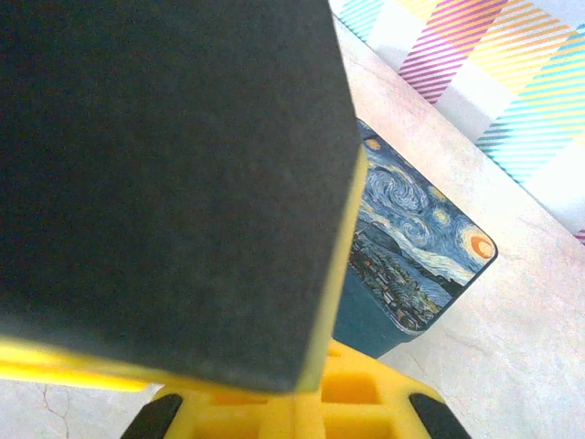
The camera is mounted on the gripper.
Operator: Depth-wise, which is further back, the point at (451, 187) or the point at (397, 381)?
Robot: point at (451, 187)
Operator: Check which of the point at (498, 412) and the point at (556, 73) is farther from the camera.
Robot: point at (556, 73)
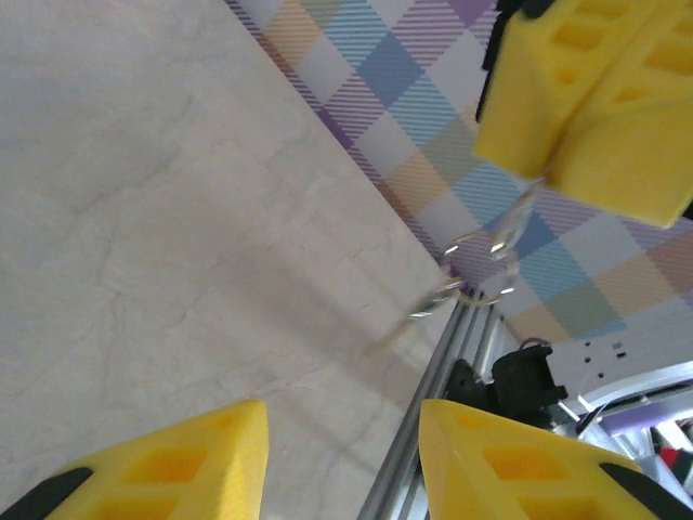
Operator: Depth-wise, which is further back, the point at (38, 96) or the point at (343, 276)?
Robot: point at (343, 276)
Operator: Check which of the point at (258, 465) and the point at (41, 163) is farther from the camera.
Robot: point at (41, 163)
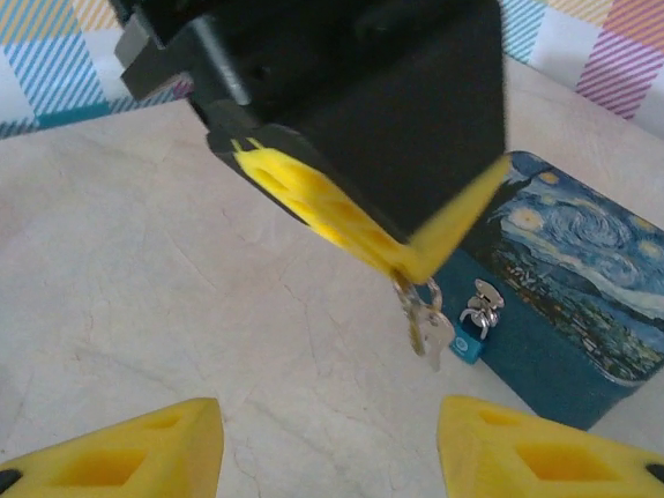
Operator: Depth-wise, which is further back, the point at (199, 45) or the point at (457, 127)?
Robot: point at (457, 127)
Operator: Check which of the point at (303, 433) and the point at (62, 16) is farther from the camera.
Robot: point at (62, 16)
